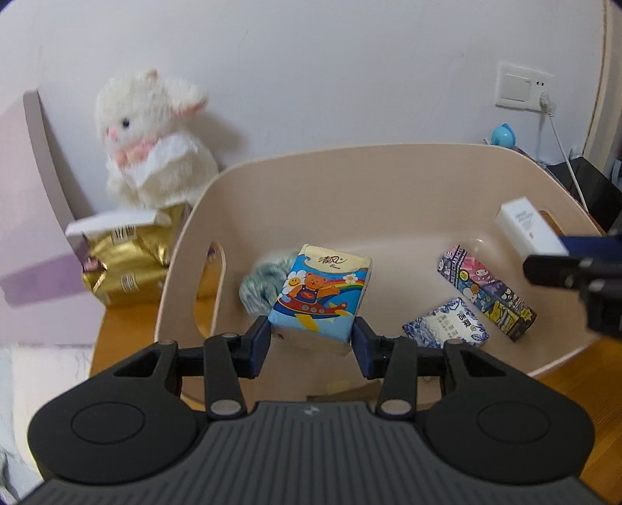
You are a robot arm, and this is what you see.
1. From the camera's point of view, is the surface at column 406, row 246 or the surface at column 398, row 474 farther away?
surface at column 406, row 246
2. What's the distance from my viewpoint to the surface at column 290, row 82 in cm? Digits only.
36.8
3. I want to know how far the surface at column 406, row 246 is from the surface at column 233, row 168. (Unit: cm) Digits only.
19.3
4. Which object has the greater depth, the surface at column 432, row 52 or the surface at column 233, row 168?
surface at column 432, row 52
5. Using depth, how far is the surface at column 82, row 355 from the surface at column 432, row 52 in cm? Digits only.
95.6
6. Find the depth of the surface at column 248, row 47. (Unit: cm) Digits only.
31.9
